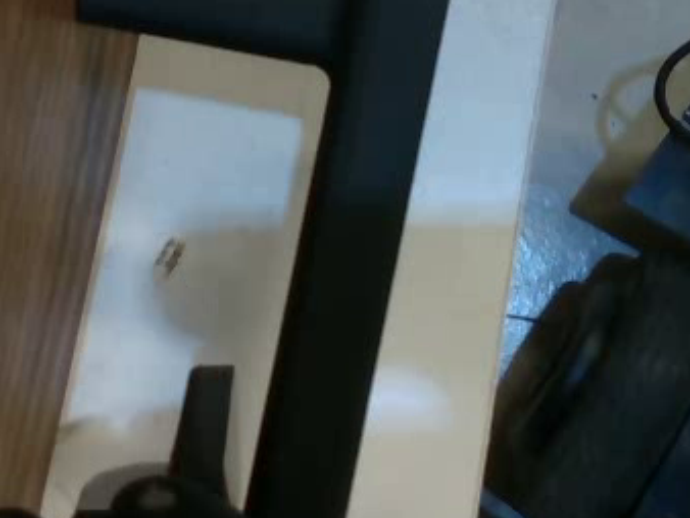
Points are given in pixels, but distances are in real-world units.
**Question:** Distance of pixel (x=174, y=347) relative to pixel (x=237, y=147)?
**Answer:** 4.5 centimeters

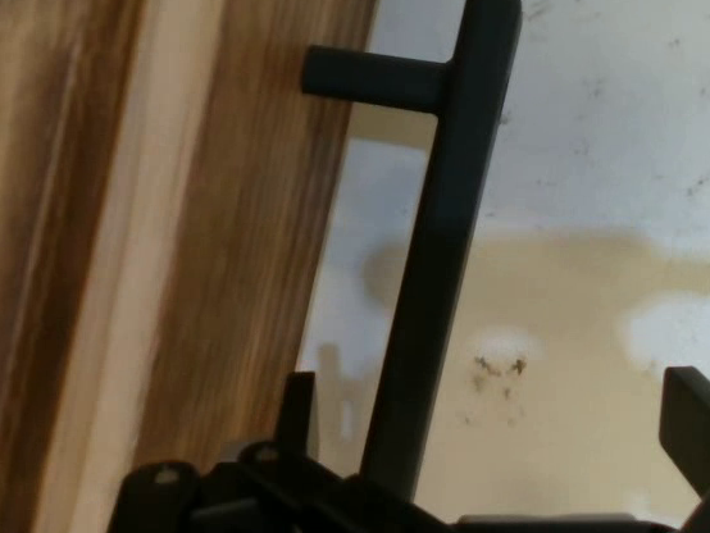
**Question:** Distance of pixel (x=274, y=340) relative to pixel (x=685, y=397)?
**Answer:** 12.8 centimeters

